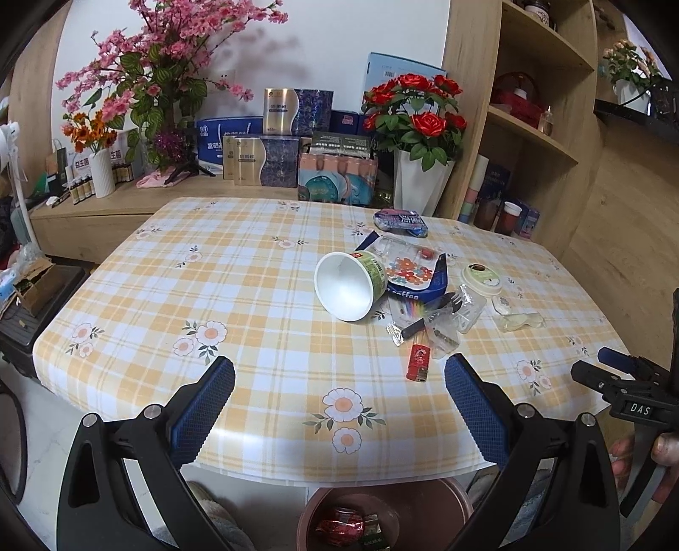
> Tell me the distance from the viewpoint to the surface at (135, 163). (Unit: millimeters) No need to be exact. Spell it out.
Seven hundred ninety-one millimetres
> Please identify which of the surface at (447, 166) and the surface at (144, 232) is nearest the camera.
The surface at (144, 232)
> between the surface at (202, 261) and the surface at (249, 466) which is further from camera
The surface at (202, 261)
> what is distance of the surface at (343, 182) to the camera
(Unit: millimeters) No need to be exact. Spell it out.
Six hundred twenty-nine millimetres
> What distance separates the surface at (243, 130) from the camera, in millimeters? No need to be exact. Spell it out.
Seven hundred fifty-seven millimetres
